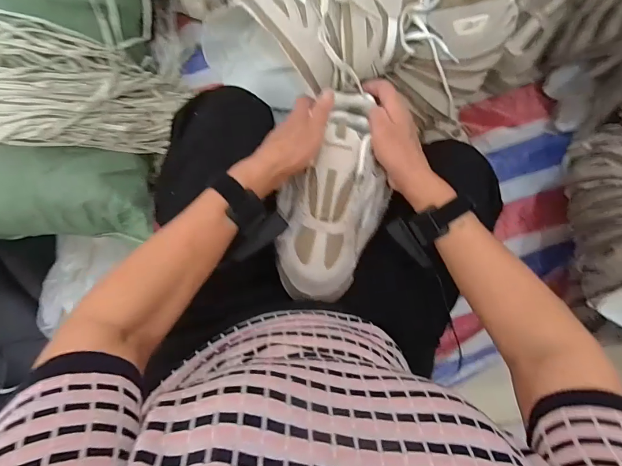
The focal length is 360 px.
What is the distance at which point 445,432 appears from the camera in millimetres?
220

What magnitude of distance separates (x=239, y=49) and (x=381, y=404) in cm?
50.0

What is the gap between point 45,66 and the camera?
0.586m

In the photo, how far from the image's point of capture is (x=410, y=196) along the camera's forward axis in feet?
1.327

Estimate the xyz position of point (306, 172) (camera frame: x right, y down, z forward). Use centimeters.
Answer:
(-0.5, -7.1, 42.1)

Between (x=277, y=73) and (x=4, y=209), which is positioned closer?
(x=277, y=73)

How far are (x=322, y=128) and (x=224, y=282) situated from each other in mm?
235

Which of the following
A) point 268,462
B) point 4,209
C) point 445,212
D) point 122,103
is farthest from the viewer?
point 122,103

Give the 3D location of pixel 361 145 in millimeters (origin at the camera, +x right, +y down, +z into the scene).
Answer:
(58, -101, 410)

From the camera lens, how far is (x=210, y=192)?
1.126 ft

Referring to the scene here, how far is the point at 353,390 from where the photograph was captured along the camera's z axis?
250 mm

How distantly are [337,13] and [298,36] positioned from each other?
0.156 ft

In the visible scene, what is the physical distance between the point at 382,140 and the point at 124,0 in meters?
0.645

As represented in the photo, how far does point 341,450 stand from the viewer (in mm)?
203

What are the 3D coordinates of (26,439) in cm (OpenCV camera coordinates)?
(-15.1, 10.9, 19.1)

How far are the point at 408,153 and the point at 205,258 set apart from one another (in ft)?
0.786

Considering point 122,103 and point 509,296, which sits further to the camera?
point 122,103

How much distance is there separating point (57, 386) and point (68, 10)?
674 millimetres

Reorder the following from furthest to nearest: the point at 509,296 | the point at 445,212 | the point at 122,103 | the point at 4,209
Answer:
the point at 122,103 → the point at 4,209 → the point at 445,212 → the point at 509,296

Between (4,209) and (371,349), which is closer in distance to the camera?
(371,349)

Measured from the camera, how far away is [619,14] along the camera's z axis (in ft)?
1.877

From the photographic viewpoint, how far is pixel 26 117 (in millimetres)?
577

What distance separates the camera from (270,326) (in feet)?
1.273
